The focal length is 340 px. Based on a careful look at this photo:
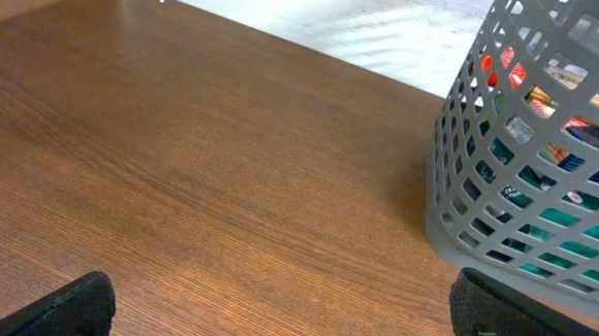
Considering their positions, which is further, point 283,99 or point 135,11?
point 135,11

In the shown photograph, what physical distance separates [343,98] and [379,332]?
1.133 ft

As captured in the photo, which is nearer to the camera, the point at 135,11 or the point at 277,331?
the point at 277,331

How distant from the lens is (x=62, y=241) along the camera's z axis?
10.84 inches

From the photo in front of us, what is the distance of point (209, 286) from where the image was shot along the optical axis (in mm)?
278

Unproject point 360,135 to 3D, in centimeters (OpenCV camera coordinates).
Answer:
(8.5, -4.5, 46.8)

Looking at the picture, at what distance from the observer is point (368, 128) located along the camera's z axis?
0.483m

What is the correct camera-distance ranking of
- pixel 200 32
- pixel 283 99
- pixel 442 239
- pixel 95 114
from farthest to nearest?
pixel 200 32, pixel 283 99, pixel 95 114, pixel 442 239

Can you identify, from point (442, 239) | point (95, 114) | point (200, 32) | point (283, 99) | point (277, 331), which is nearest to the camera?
point (277, 331)

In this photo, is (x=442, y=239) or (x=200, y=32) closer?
(x=442, y=239)

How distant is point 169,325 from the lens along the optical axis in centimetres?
25.0

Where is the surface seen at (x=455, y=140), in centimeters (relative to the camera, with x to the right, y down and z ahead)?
(15.7, -2.8, 34.1)

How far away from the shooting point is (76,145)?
348 millimetres

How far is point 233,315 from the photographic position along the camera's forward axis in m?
0.266

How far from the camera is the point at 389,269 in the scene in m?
0.329

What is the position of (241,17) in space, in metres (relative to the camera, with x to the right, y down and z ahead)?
(-0.110, -0.283, 0.625)

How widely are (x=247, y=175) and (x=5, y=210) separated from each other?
220mm

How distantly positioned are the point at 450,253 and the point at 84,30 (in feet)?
1.926

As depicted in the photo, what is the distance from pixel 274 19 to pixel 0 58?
40.9 cm

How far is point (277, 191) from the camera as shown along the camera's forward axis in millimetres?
366

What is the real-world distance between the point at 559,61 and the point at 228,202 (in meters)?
0.285

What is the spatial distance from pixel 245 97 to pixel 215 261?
0.833ft

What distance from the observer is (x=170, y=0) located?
0.633 metres
